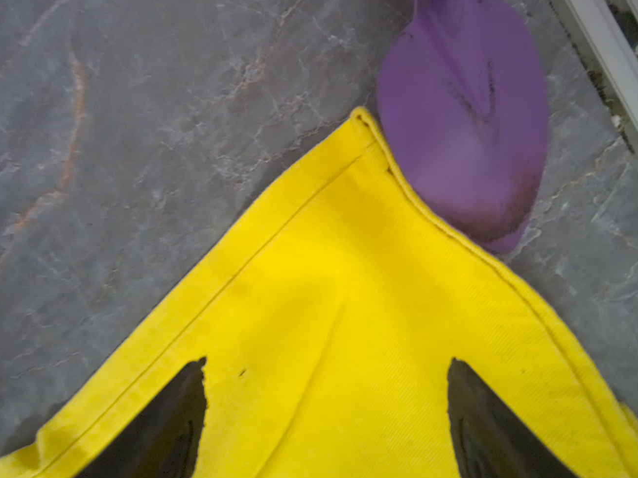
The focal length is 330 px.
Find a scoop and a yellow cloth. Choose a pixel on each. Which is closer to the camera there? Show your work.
Scoop: pixel (461, 77), depth: about 12.5 cm
Yellow cloth: pixel (337, 297), depth: about 16.8 cm
Comparison: 12.5 < 16.8
Answer: scoop
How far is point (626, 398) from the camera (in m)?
0.147
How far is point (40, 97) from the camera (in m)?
0.196
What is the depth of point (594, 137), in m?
0.140
